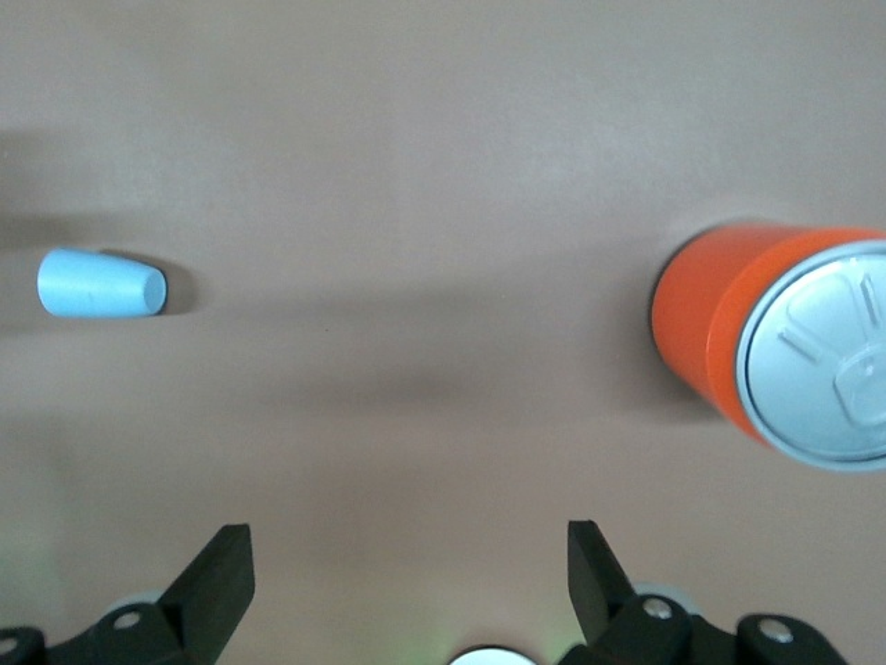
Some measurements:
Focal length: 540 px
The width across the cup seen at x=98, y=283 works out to 0.071 m.
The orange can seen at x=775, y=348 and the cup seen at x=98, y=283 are 0.634 m apart.
